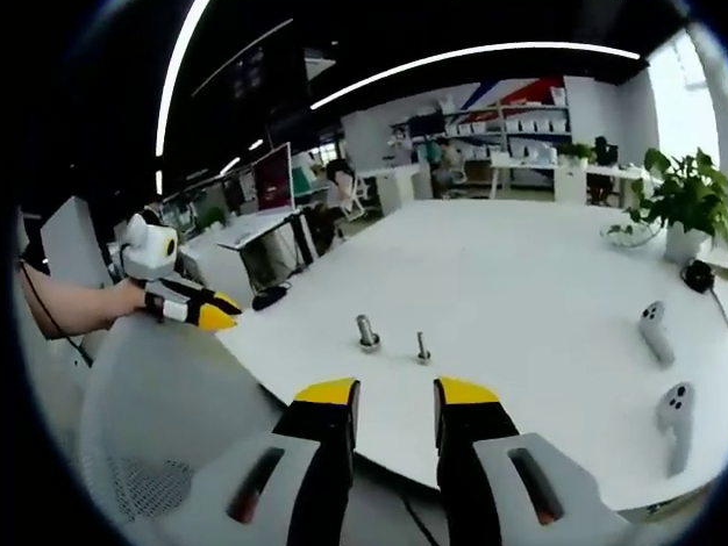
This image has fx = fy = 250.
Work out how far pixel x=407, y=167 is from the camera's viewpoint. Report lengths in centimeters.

362.2 centimeters.

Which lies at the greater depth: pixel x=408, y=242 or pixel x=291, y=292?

Pixel x=408, y=242.

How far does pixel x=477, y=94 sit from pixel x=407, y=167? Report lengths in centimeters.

281.2 centimeters.

